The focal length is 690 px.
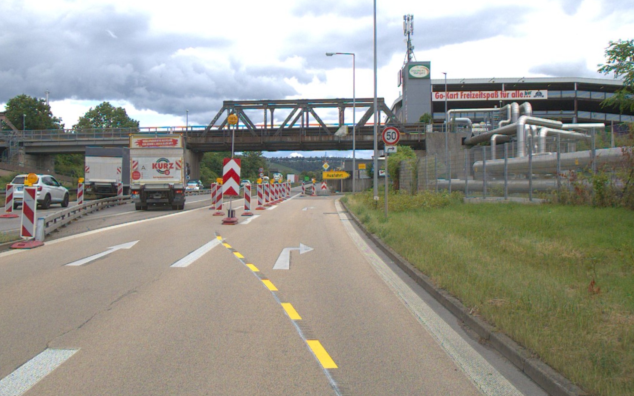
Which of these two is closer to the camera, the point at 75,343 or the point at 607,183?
the point at 75,343

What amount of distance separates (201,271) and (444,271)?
4.00 meters

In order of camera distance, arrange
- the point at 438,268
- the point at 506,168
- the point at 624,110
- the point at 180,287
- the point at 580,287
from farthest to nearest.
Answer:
the point at 506,168 → the point at 624,110 → the point at 438,268 → the point at 180,287 → the point at 580,287

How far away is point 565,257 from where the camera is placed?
12.6m

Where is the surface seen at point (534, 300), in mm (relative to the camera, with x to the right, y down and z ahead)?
(2260, 1010, 7337)

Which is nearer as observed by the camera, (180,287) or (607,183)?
(180,287)

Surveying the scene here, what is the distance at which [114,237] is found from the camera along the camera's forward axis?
17755mm

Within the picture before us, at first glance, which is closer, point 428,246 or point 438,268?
point 438,268

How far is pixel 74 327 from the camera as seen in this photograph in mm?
7049

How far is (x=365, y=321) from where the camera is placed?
775 centimetres

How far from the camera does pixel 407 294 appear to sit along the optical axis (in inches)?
377

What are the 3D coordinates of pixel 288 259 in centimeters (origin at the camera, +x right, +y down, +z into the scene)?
(-56, 115, 1359)

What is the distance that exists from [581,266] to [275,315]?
6.29 metres

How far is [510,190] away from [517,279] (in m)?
20.5

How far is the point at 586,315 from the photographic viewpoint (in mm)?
6548

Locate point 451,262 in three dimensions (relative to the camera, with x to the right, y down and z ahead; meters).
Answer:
(2.13, 0.97, 11.08)

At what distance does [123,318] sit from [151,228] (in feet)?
45.6

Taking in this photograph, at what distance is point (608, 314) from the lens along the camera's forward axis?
691 cm

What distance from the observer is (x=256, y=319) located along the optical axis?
7.75 metres

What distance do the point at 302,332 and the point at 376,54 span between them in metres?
28.4

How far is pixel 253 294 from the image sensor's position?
9.38 m

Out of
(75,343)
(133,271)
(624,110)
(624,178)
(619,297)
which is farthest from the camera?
(624,178)

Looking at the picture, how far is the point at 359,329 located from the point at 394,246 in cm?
755
